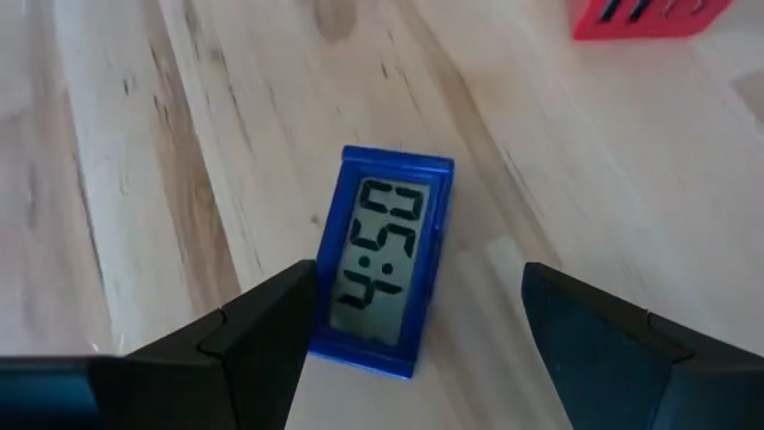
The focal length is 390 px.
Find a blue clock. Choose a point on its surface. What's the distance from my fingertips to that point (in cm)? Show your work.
Where the fingertips would meet: pixel (420, 286), depth ~ 11.0 cm
Blue clock: pixel (382, 262), depth ~ 11.4 cm
Forward = object depth - fingertip depth = 11.4 - 11.0 = 0.4 cm
Right of the fingertips ~ -1.1 cm
Down from the fingertips ~ -0.6 cm
Total distance = sqrt(forward**2 + right**2 + down**2) = sqrt(0.4**2 + (-1.1)**2 + (-0.6)**2) = 1.3 cm
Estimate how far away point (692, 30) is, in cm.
13.6
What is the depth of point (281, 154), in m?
0.139
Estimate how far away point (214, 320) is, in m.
0.070
